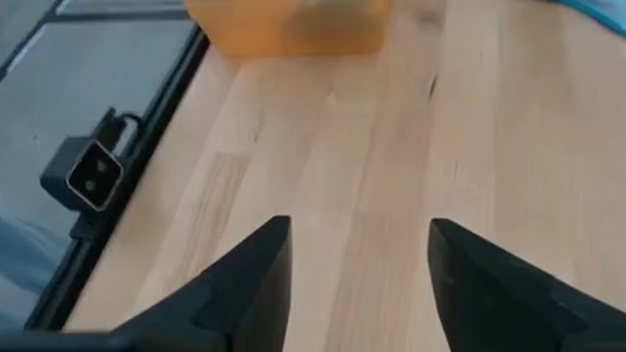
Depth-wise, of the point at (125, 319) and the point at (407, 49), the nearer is the point at (125, 319).
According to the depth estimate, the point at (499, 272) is 8 cm from the camera.
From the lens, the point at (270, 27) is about 42 cm away.
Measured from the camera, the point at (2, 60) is 201 cm away.
